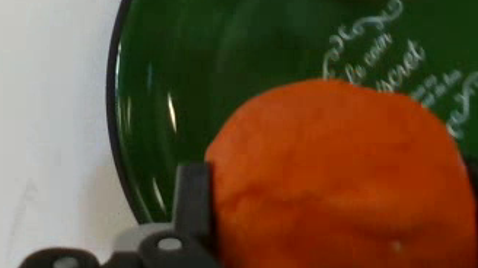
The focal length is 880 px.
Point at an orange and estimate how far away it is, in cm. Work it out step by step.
Position in the image: (344, 210)
Edge pixels: (214, 212), (477, 212)
Apparent size = 477 - 214 = 263 px
True size ≈ 4.5 cm
Distance = focal length * true size / apparent size = 880 * 4.5 / 263 = 15.1 cm
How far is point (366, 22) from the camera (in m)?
0.368
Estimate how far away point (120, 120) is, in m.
0.375
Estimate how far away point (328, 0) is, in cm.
37.2
